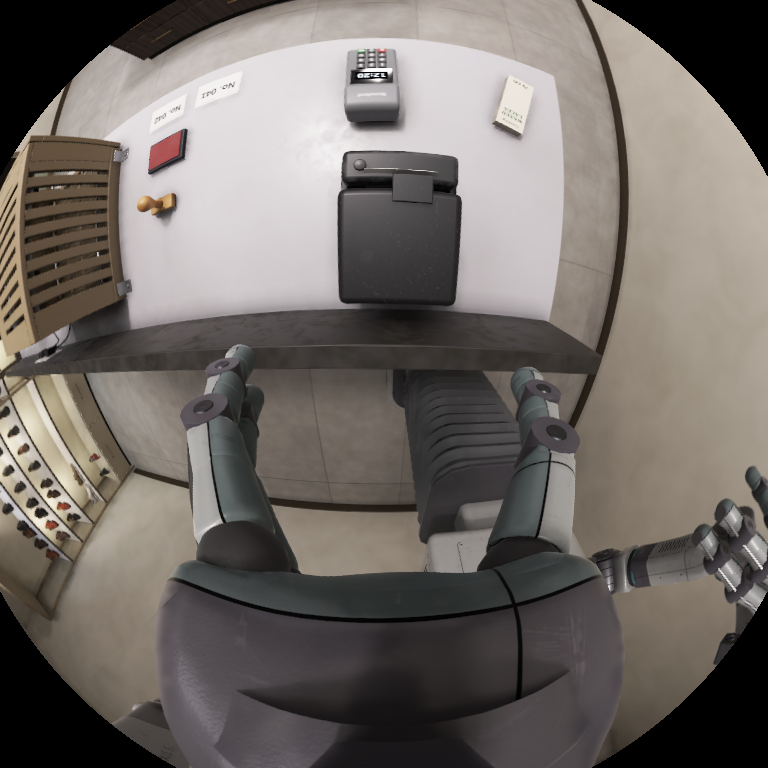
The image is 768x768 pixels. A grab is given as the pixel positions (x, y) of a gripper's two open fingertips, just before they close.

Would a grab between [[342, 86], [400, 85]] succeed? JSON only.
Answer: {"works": true}

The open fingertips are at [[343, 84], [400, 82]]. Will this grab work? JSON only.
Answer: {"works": true}

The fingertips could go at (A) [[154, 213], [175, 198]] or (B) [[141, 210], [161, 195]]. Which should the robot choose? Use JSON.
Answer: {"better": "B", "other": "finger_hits_object"}

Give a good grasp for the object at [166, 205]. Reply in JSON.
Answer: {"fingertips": [[150, 189], [151, 219]]}

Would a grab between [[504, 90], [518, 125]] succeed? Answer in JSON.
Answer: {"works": false, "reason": "too_narrow"}

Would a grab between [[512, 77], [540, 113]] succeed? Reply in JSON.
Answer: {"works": false, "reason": "off_balance"}

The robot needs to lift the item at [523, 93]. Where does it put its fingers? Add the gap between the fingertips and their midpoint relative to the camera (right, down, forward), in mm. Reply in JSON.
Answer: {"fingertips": [[493, 96], [529, 115]], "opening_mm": 72, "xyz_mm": [220, -477, 226]}

